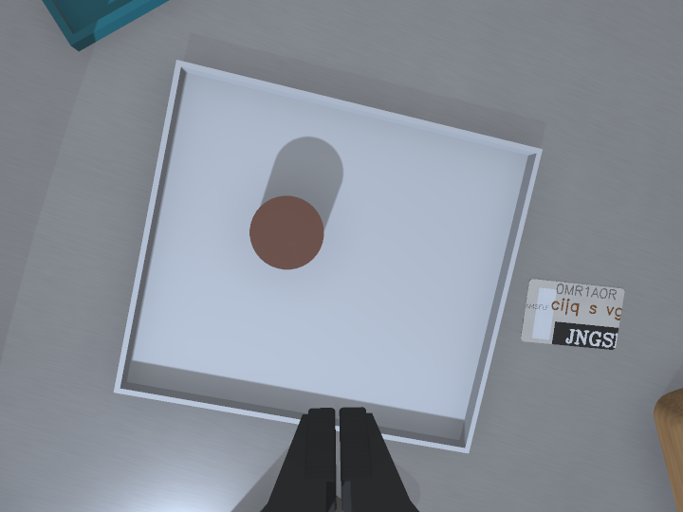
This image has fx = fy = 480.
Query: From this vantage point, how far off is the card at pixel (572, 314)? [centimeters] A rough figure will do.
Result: 41 cm
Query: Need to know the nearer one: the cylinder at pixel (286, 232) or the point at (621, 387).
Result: the cylinder at pixel (286, 232)
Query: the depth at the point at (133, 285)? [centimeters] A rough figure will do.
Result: 37 cm
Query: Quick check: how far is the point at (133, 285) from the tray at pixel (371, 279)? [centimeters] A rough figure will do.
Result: 19 cm
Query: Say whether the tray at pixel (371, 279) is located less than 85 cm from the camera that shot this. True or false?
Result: true
